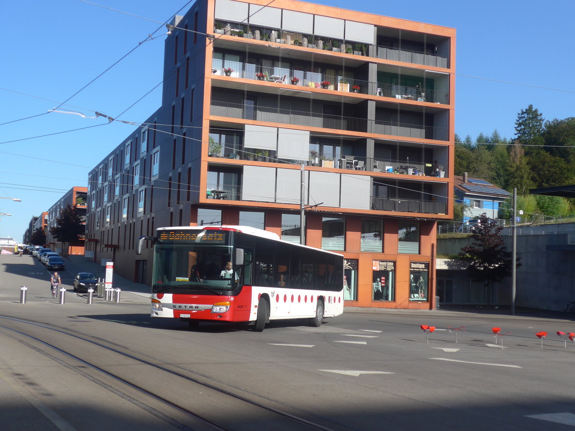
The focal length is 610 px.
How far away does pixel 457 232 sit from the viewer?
6019 centimetres

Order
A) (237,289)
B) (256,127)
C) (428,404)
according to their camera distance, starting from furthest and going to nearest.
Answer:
1. (256,127)
2. (237,289)
3. (428,404)

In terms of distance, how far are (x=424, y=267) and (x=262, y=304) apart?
1142 inches

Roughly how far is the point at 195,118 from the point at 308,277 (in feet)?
73.3

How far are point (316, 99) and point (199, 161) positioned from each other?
1022 centimetres

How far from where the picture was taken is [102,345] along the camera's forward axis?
1342 centimetres

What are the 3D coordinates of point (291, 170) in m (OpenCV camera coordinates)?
(0.24, -3.03, 41.09)

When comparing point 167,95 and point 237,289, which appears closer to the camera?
point 237,289

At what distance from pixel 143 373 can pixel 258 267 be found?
8.88 m

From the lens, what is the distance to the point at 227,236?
1739 centimetres

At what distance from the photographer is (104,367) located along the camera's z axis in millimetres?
10289

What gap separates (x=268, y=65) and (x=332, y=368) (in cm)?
3461

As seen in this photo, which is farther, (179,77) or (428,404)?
(179,77)

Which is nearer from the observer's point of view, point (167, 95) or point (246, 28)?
point (246, 28)

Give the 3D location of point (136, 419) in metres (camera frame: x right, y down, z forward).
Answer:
(-1.69, 2.28, 6.78)

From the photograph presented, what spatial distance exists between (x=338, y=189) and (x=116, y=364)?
3257 cm

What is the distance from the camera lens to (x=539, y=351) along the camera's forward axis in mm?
17312

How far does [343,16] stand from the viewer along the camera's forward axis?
142ft

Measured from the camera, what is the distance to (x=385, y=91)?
45719 millimetres

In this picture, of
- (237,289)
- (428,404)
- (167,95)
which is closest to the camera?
(428,404)

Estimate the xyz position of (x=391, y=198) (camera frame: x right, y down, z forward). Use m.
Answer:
(7.61, -1.21, 44.31)

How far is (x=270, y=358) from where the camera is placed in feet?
41.3

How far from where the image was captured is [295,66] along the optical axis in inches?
1737
